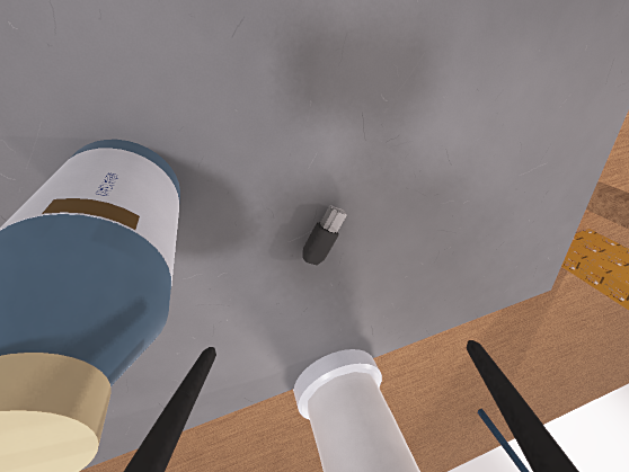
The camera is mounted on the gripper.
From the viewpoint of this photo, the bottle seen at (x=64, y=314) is 7.6cm away.
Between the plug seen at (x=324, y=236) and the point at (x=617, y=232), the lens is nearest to the plug seen at (x=324, y=236).
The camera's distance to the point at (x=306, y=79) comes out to 17.0cm.
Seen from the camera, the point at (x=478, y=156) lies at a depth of 23.0cm.
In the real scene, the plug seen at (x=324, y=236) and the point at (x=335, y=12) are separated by 12.2cm, point to point.
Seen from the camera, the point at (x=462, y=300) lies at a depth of 32.2cm.
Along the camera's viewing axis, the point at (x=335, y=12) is 15.8cm out.
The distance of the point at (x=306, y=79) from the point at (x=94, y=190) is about 11.4cm.
